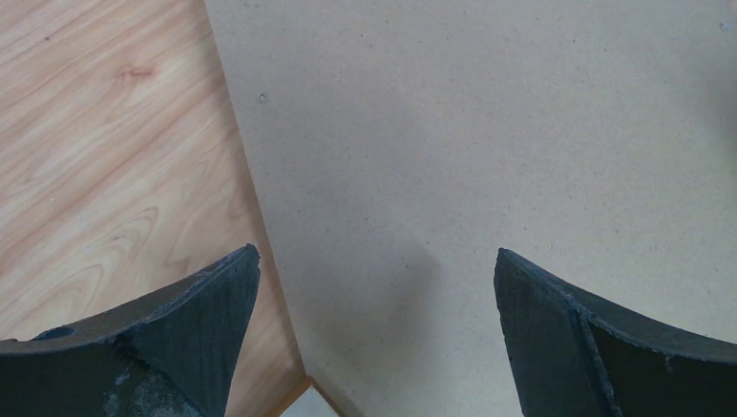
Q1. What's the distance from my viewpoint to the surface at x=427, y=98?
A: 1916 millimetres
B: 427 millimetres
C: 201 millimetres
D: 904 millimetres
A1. C

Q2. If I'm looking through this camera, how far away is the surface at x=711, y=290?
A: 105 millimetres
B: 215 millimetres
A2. B

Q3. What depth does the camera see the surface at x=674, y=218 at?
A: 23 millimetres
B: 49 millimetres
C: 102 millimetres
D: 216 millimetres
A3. D

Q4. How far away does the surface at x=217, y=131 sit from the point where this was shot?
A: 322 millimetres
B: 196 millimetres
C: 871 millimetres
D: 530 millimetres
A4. B

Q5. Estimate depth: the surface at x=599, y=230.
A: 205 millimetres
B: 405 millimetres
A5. A

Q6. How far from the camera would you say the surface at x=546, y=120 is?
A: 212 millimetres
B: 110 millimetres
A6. A

